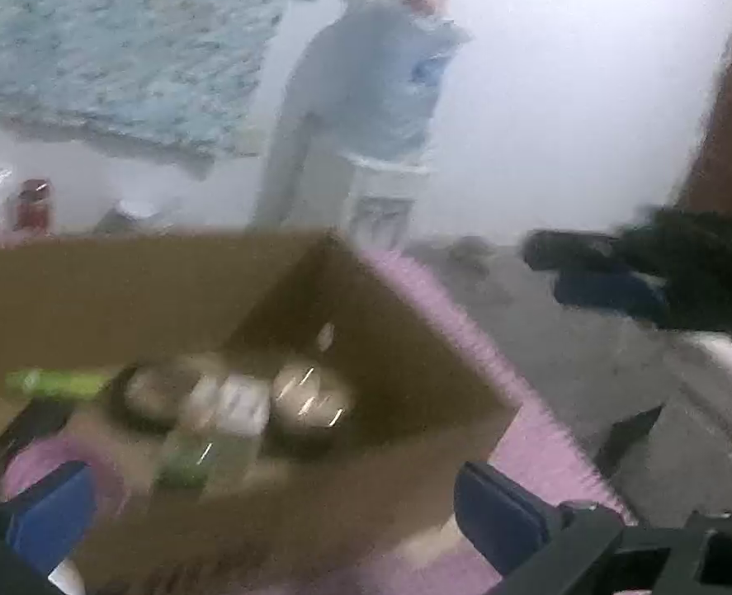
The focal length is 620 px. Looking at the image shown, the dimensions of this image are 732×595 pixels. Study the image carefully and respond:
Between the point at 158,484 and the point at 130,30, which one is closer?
the point at 158,484

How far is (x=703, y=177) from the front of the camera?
2.792 m

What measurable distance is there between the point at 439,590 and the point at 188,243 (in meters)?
0.292

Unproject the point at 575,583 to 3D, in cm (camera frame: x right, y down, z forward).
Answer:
(3.0, 3.8, 7.4)

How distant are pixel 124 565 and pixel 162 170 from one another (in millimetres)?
1477

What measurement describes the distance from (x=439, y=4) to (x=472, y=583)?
5.069 feet

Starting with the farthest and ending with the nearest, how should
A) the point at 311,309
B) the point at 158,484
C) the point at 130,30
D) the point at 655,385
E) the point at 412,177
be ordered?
the point at 412,177
the point at 130,30
the point at 655,385
the point at 311,309
the point at 158,484

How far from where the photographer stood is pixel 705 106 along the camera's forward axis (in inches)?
105.10

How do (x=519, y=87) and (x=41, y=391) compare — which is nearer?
(x=41, y=391)

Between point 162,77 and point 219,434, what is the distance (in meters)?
1.307

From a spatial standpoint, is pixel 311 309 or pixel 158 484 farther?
pixel 311 309

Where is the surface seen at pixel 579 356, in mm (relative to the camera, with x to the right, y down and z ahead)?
(692, 181, 1905)

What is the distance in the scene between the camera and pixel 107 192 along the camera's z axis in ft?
4.967

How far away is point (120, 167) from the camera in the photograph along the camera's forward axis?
1498 mm

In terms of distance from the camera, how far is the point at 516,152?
2158 millimetres

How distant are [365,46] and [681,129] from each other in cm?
186.6

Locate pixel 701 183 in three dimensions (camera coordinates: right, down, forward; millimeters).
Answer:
(1736, -583, 2806)

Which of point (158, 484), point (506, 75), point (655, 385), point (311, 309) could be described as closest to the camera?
point (158, 484)

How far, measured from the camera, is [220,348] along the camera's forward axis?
19.16 inches

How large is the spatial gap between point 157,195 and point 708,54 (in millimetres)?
2566

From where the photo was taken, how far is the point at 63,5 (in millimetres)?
1191

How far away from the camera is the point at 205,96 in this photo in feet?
4.970

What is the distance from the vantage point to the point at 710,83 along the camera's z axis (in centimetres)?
259.4
